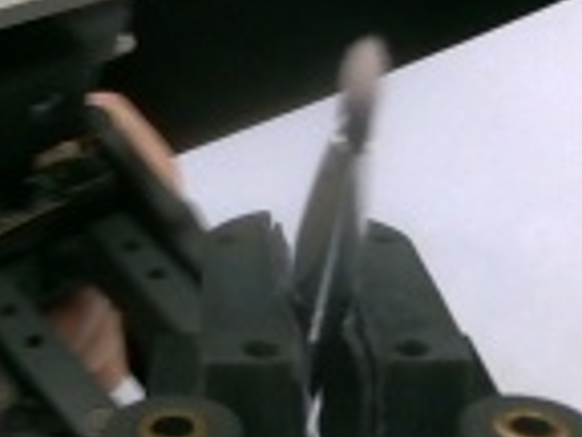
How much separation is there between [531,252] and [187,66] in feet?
1.834

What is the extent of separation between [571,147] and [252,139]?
0.596 feet

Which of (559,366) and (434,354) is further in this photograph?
(559,366)

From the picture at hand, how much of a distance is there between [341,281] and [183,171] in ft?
1.354

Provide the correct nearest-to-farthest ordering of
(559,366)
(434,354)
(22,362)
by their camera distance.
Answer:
(434,354) → (22,362) → (559,366)

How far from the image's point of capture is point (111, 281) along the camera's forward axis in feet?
0.656

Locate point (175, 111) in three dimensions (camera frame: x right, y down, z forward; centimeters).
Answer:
(-11.4, -10.5, 85.8)

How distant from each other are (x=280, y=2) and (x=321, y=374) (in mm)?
795

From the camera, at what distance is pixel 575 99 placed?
17.29 inches

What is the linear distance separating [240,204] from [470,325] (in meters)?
0.160

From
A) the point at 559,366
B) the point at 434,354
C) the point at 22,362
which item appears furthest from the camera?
the point at 559,366

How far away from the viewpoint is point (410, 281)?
3.63 inches

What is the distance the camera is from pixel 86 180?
20.3 cm

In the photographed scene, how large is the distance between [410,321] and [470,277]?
26.6cm

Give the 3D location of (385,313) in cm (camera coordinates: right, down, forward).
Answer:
(0.9, 0.9, 8.5)

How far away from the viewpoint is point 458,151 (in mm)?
428

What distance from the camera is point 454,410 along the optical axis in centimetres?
7.9

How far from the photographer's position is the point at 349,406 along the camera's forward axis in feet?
0.275

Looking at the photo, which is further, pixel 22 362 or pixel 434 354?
pixel 22 362

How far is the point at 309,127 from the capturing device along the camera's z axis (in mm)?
496

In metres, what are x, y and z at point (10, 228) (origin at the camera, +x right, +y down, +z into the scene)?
(-0.062, 0.002, 0.190)

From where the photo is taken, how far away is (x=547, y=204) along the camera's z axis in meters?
0.371
